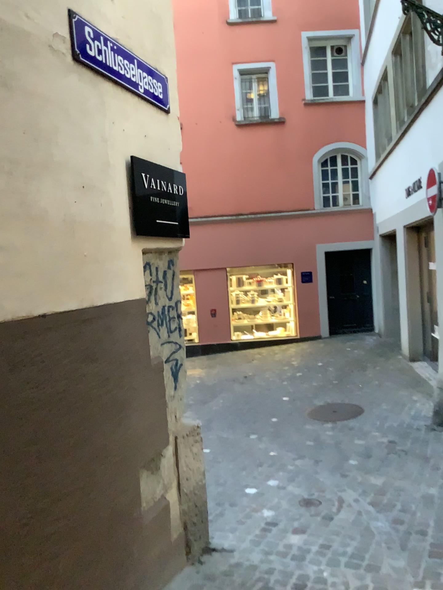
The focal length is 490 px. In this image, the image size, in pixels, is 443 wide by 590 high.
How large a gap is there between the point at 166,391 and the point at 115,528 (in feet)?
2.40

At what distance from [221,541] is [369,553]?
3.04ft

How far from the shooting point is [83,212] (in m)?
2.13

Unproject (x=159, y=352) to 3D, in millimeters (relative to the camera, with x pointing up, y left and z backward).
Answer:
(-357, 341, -2732)

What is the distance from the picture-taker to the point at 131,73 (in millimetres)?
2523

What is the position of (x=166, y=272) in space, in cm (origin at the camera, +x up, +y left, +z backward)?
(10, 32, -287)

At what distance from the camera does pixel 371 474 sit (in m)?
4.22

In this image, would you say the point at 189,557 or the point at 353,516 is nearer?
the point at 189,557

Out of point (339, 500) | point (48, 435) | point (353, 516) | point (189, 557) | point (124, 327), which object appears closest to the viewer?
point (48, 435)

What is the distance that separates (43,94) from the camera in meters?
1.92

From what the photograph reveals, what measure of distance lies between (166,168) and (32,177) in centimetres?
109

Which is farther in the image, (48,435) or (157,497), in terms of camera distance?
(157,497)

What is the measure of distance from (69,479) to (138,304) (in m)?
0.91

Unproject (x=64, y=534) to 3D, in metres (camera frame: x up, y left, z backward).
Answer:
(-0.96, 0.60, -1.91)

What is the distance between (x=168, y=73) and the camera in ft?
9.73

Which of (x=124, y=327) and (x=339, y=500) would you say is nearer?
(x=124, y=327)

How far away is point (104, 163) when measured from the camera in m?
2.30

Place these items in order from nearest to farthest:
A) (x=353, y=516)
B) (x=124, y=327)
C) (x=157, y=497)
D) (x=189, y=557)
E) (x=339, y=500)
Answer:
(x=124, y=327) → (x=157, y=497) → (x=189, y=557) → (x=353, y=516) → (x=339, y=500)

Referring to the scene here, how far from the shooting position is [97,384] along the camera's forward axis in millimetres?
2150

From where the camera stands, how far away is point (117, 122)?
95.0 inches

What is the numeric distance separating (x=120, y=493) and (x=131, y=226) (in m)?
1.28

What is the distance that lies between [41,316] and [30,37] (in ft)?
3.48

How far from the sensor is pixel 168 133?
2902 millimetres
